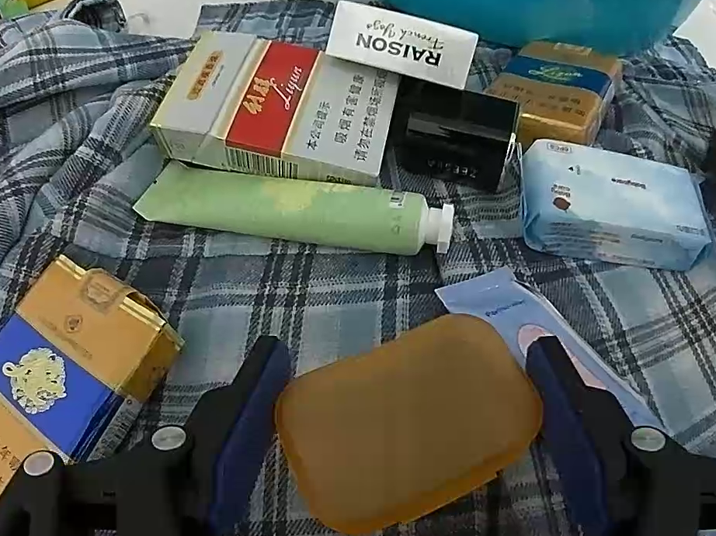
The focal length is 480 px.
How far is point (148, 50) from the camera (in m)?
0.204
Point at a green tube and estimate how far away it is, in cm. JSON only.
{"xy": [293, 209], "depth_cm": 16.0}
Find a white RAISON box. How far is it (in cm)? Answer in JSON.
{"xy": [401, 43], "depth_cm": 17.2}
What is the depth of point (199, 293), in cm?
15.1
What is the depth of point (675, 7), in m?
0.229
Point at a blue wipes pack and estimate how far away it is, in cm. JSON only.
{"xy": [615, 205], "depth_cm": 16.5}
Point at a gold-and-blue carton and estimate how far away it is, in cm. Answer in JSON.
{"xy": [52, 388], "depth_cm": 10.3}
